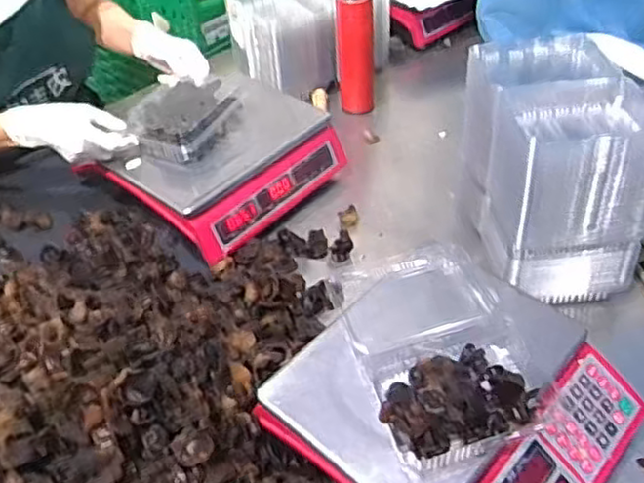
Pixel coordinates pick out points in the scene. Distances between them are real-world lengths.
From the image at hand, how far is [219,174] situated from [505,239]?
0.438m

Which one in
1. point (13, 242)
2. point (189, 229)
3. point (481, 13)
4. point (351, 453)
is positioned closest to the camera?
point (351, 453)

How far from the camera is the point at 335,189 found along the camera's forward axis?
1.141 m

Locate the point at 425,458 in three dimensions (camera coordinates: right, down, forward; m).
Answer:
(0.096, 0.199, 0.638)

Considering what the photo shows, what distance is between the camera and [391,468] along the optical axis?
64.2cm

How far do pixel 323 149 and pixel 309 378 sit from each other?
46.6cm

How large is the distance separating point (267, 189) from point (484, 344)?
43.3 cm

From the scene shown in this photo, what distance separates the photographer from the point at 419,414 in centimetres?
65.7

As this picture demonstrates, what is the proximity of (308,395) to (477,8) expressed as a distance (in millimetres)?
1038

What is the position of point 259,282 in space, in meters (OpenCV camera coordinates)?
(-0.082, 0.053, 0.913)

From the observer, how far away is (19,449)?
0.667 m

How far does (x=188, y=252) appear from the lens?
3.288 ft

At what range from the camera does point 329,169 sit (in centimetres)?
109.7

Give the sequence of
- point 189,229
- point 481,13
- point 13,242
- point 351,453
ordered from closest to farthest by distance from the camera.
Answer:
point 351,453
point 189,229
point 13,242
point 481,13

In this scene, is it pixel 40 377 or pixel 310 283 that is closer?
pixel 40 377

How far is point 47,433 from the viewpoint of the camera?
686 millimetres

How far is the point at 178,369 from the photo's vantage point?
77.6 centimetres

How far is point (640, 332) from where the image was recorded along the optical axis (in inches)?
35.08

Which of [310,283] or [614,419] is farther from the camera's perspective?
[310,283]

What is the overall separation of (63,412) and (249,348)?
200 millimetres

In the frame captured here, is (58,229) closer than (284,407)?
No

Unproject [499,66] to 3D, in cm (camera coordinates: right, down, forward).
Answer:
(25.0, -24.6, 94.5)

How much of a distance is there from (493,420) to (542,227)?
0.276 metres
